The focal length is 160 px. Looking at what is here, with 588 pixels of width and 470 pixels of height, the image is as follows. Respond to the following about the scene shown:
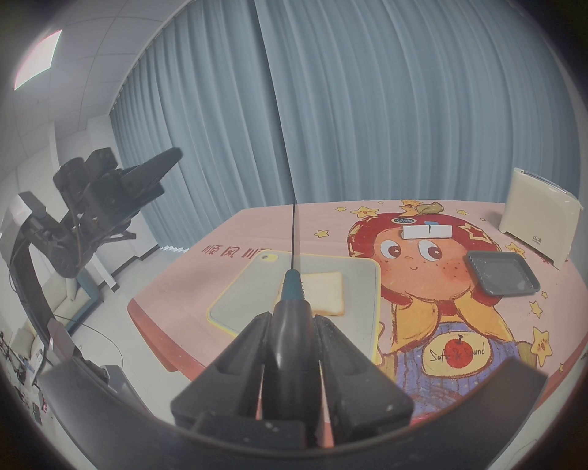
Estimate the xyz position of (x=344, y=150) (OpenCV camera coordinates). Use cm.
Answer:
(32.2, -53.0, 89.8)

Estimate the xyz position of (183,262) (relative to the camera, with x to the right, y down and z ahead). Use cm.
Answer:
(-32.0, 7.9, 40.7)

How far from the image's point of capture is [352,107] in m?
0.721

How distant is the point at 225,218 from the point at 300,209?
121.0 cm

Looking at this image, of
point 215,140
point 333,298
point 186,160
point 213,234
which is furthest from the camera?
point 186,160

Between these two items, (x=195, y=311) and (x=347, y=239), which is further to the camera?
(x=347, y=239)

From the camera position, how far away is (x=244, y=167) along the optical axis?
3.852 ft

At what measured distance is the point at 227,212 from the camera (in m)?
1.500

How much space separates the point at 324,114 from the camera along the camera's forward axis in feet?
2.671

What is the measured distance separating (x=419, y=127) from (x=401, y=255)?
0.897 metres

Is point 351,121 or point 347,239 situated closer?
point 347,239

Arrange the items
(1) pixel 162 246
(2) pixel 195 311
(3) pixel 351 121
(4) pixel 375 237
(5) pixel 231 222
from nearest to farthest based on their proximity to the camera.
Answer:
1. (2) pixel 195 311
2. (4) pixel 375 237
3. (5) pixel 231 222
4. (3) pixel 351 121
5. (1) pixel 162 246

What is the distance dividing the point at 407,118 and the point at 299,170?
73.7 centimetres

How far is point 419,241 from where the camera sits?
0.279 metres

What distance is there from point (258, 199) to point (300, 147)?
543mm

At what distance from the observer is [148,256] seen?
2408 millimetres

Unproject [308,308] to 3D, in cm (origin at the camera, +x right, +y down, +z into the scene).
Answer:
(0.8, 3.7, 7.7)

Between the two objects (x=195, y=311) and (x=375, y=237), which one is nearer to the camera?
(x=195, y=311)

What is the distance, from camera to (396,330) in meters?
0.155

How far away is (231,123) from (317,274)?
1265 mm

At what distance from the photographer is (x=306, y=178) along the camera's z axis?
1.048 metres

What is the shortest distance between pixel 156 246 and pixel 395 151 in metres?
3.858

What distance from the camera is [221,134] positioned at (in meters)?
1.075
